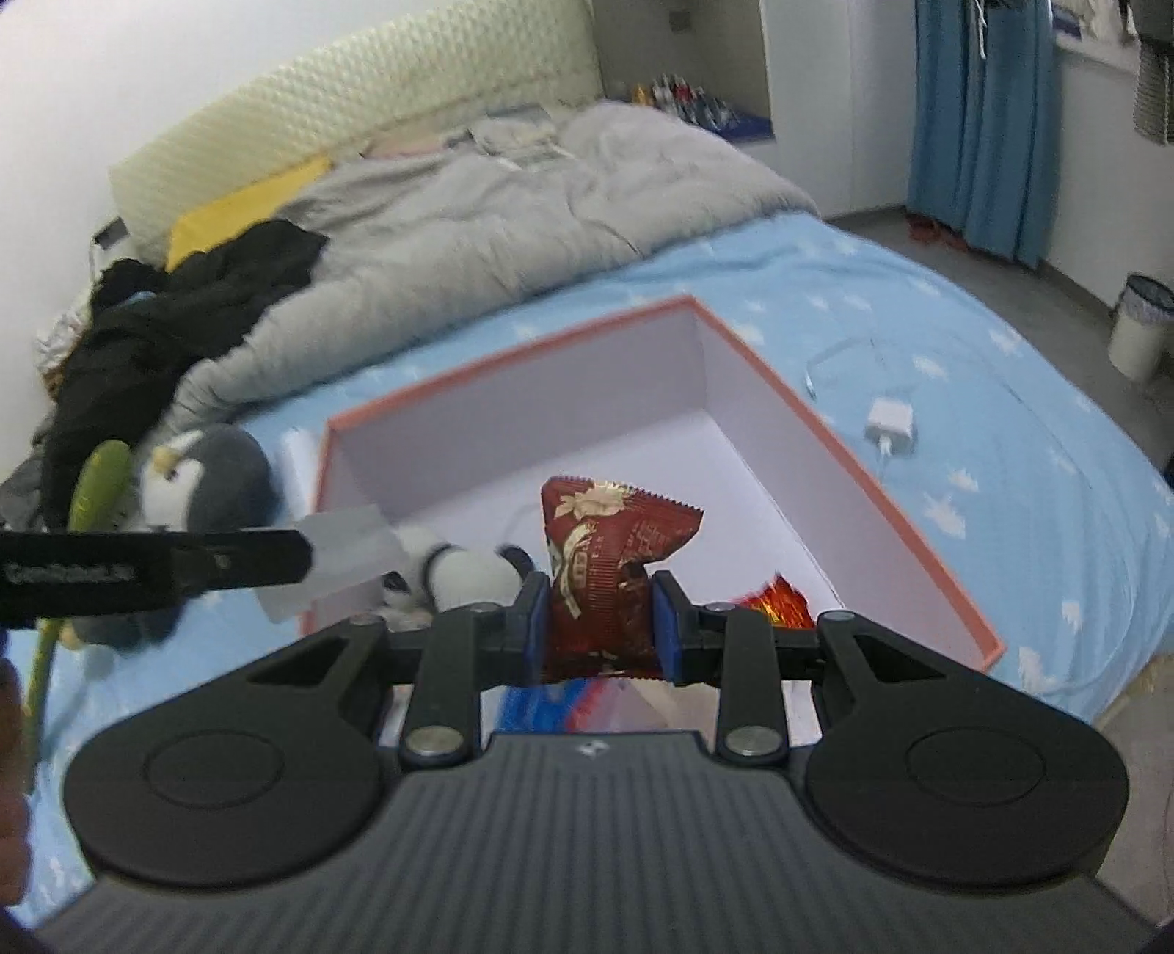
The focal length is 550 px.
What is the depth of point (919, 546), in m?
0.215
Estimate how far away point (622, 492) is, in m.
0.149
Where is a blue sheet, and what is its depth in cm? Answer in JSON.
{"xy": [1029, 492], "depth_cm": 34.4}
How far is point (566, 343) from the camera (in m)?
0.411
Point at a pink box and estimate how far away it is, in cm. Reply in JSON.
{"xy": [658, 398], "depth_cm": 46.3}
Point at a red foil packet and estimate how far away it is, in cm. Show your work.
Position in the image: (605, 528)
Endpoints: (621, 484), (624, 674)
Span in pixels = √((624 - 621)² + (674 - 484)²) = 190 px
Real span ≈ 5.1 cm
Depth = focal length × real span / span in pixels = 550 × 5.1 / 190 = 14.8 cm
